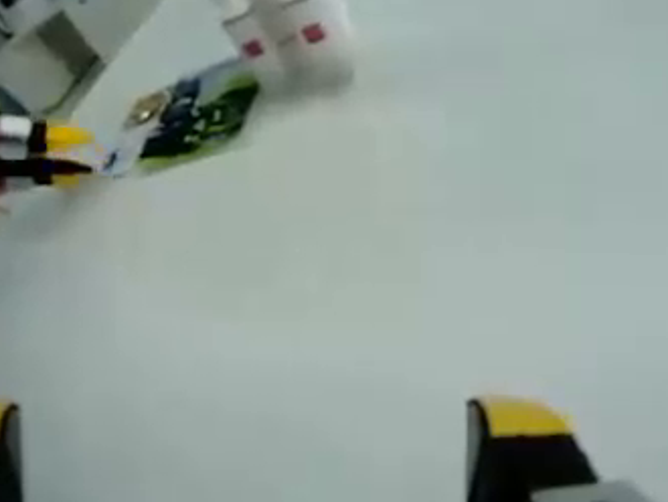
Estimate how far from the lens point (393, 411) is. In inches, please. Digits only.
6.7
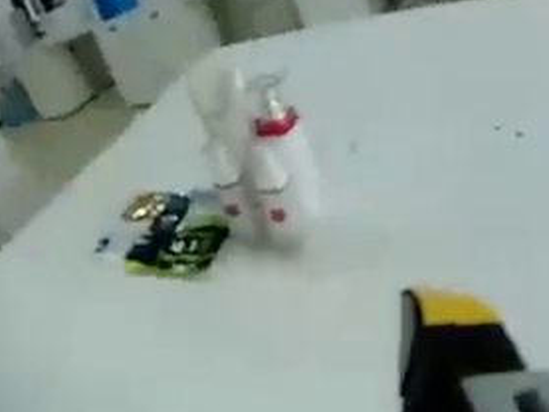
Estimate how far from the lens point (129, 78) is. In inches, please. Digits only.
112.8
